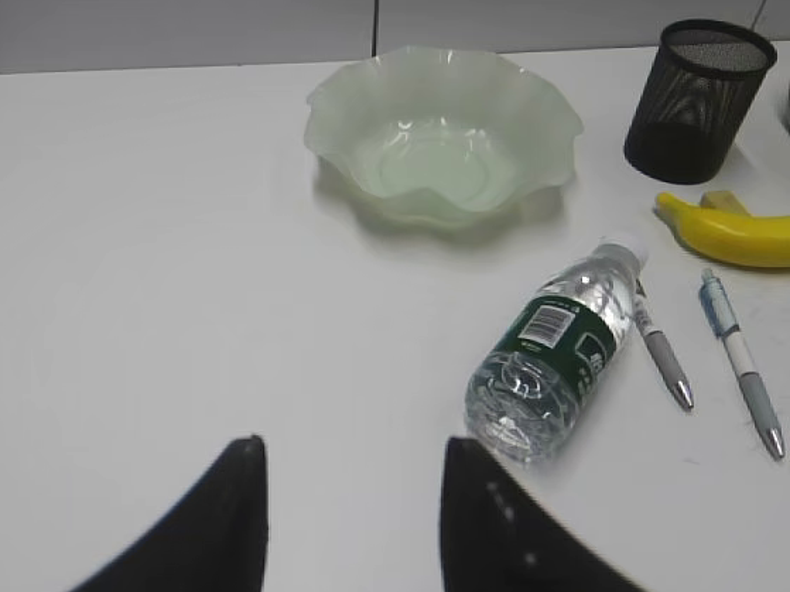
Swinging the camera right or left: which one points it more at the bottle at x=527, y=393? right
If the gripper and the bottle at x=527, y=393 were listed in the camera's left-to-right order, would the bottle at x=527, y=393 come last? yes
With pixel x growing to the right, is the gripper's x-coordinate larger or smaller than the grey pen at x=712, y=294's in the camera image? smaller
